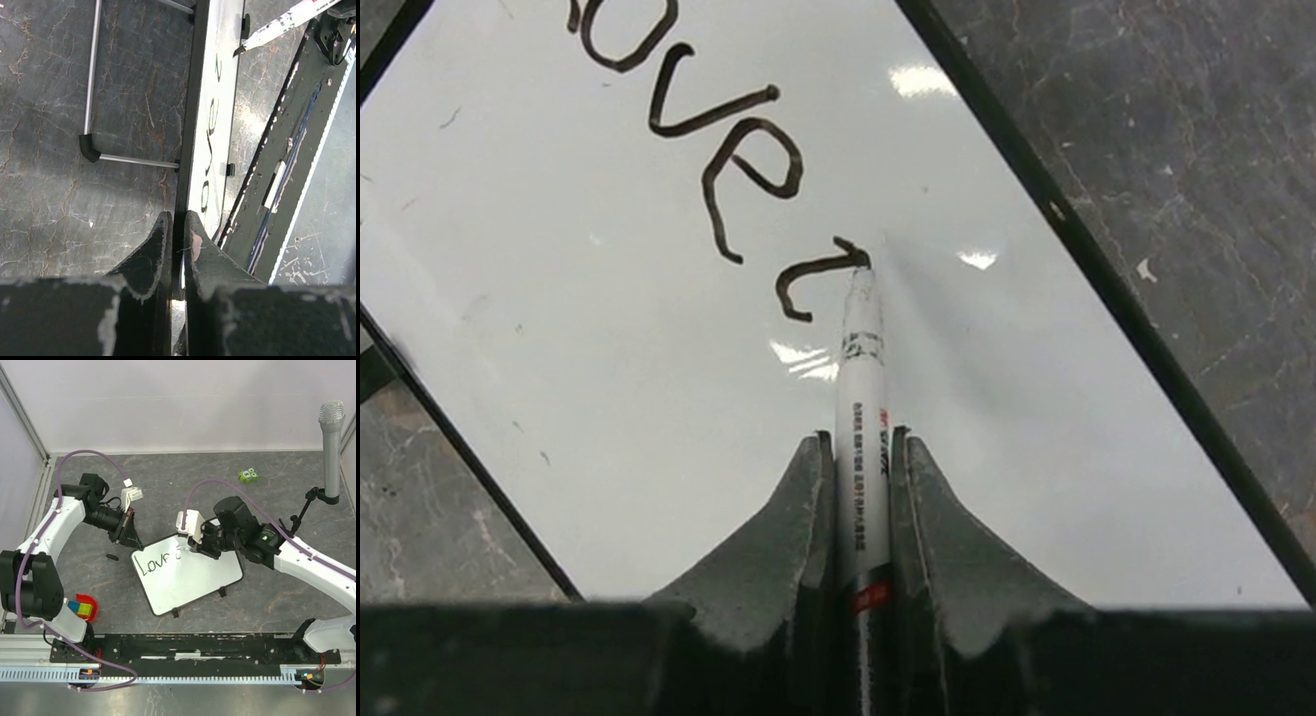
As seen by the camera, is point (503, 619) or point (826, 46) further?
point (826, 46)

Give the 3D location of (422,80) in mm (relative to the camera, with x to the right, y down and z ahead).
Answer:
(-116, -78, 237)

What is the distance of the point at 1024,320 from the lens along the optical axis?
0.186m

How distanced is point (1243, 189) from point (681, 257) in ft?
0.876

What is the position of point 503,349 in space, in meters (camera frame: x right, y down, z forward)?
(-0.103, -0.003, 0.260)

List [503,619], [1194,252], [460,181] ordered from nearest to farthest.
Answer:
[503,619]
[460,181]
[1194,252]

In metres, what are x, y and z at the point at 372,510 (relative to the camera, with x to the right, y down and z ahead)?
(-0.166, 0.055, 0.303)

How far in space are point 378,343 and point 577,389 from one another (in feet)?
0.247

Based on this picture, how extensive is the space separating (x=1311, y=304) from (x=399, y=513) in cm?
38.4

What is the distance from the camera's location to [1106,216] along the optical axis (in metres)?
0.349

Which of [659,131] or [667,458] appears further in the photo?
[667,458]

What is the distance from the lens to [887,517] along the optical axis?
100 millimetres

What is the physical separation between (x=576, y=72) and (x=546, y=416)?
4.15 inches

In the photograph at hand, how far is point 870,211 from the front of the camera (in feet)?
0.635

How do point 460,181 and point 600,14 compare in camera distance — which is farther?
point 460,181

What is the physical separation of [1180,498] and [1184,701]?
0.544ft

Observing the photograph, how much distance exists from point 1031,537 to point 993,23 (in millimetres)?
235

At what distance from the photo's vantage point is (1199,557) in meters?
0.186

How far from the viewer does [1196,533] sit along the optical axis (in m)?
0.185

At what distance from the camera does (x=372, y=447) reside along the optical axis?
0.304 metres

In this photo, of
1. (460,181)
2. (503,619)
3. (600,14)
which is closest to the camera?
(503,619)

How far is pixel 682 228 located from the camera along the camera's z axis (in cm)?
21.7

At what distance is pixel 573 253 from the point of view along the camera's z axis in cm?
23.5
